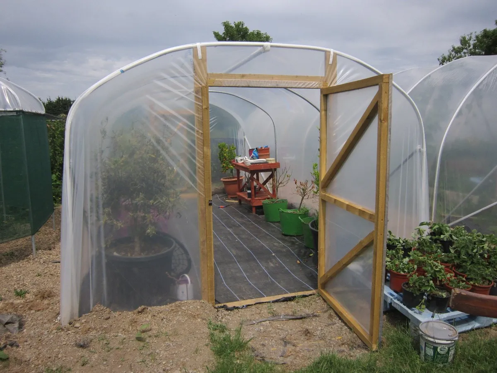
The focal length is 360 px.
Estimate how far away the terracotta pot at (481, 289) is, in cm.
329.5
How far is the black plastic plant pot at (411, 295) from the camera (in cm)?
324.4
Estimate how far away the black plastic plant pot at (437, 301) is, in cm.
317.4
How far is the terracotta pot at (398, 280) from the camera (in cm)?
352.5
